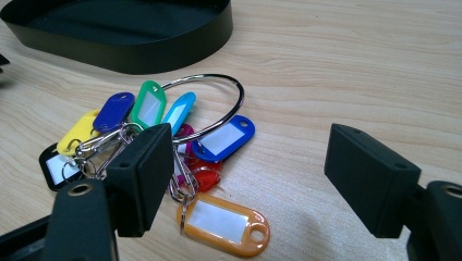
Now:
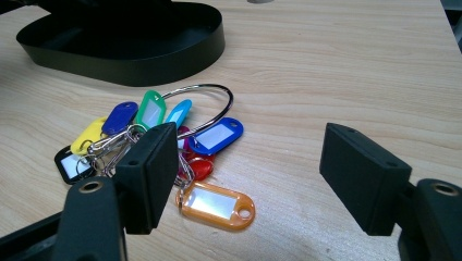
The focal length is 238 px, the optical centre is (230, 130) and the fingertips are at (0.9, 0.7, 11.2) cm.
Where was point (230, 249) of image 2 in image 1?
out of view
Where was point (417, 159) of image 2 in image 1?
out of view
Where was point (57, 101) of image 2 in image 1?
[45, 89]
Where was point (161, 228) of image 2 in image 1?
[160, 250]
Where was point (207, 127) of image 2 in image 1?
[214, 129]
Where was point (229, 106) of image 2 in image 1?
[240, 103]
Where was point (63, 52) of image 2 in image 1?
[52, 33]
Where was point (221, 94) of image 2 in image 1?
[229, 85]
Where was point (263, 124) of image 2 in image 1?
[277, 124]
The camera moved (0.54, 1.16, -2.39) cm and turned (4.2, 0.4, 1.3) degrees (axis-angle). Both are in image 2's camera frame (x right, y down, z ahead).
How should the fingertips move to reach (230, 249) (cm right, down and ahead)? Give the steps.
Same point in image 1: out of view, so can't triangulate
Depth ≈ 12.2 cm
Right of the camera = (x - centre x) * depth / focal length = (230 - 230) * 12.2 / 238 = 0.0 cm
Down from the camera = (y - centre y) * depth / focal length = (249 - 130) * 12.2 / 238 = 6.1 cm
From the fingertips = (right, down, depth) - fingertips = (0.0, 6.1, 12.2) - (0.9, 0.7, 11.2) = (-0.9, 5.4, 1.0) cm
Between the fingers? no
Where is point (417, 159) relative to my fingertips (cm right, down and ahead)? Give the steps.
Same point in image 1: out of view, so can't triangulate
Depth ≈ 14.8 cm
Right of the camera ≈ 11.8 cm
Down from the camera ≈ 1.8 cm
From the fingertips = (right, down, depth) - fingertips = (11.8, 1.8, 14.8) - (0.9, 0.7, 11.2) = (10.9, 1.1, 3.6) cm
Between the fingers? no
